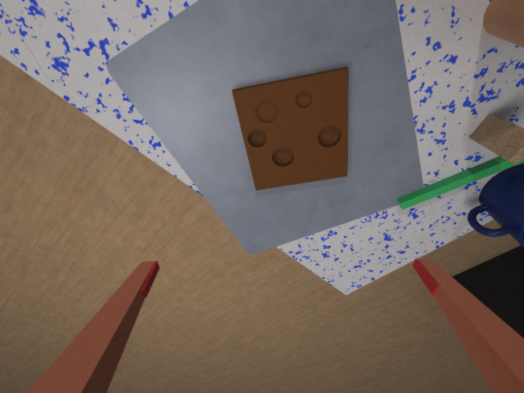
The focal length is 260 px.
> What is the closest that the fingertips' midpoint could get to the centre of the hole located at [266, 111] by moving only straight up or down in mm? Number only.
7
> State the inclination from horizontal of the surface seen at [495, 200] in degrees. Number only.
86
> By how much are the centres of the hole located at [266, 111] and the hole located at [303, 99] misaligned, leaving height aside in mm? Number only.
43
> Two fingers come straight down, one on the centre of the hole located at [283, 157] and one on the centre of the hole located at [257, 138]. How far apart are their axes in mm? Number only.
41
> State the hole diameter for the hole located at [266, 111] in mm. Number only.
26
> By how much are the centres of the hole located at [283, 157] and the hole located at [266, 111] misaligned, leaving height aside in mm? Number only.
62
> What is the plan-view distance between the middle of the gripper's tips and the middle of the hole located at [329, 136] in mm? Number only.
81
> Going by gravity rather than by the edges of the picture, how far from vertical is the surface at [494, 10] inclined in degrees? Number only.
9
